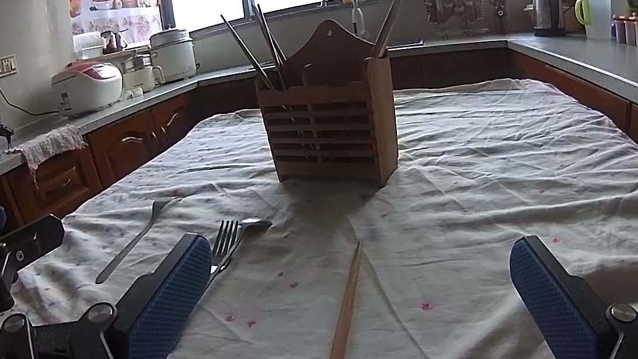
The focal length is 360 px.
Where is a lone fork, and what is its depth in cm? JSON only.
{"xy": [135, 240], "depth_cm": 32.6}
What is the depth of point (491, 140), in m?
0.468
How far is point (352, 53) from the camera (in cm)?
42.4
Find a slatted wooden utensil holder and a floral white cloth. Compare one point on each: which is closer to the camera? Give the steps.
Slatted wooden utensil holder: at (331, 129), depth ~ 39.6 cm
Floral white cloth: at (526, 187), depth ~ 32.7 cm
Depths: 32.7 < 39.6
Closer: floral white cloth
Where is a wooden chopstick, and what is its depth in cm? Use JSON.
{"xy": [337, 356], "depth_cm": 17.8}
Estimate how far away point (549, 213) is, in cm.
27.5
